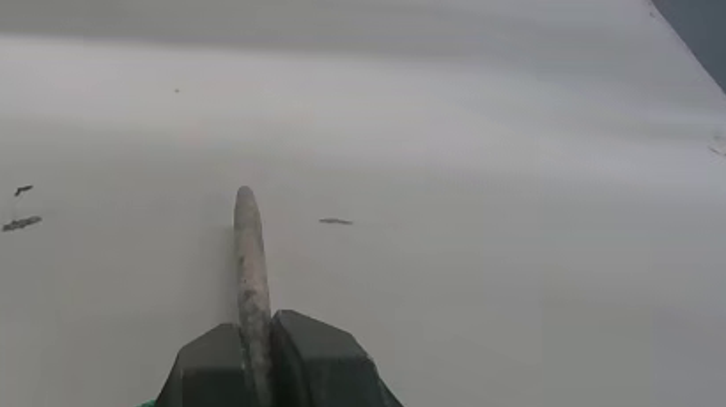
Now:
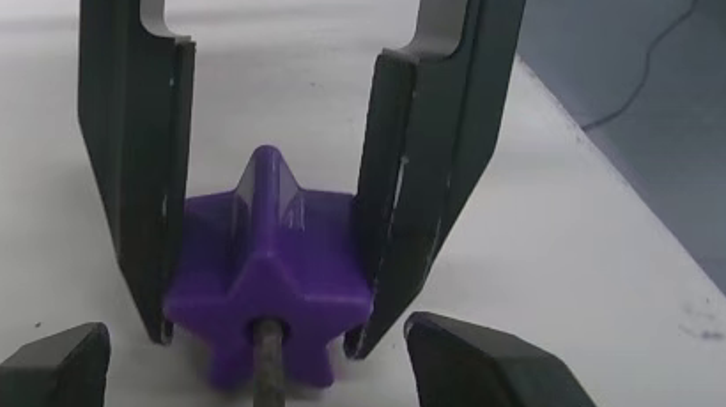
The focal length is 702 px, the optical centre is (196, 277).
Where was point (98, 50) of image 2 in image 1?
moved
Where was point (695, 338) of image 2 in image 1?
[717, 155]
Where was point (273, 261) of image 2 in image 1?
moved
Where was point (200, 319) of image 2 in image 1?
moved
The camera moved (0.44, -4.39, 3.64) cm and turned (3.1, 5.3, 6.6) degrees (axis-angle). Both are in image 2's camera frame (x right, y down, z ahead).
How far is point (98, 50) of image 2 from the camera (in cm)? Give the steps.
In image 1: it moved, so can't triangulate
Depth ≈ 9.9 cm
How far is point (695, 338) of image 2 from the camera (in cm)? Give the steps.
In image 1: (717, 155)
Lens distortion: too large to triangulate
Depth ≈ 13.4 cm
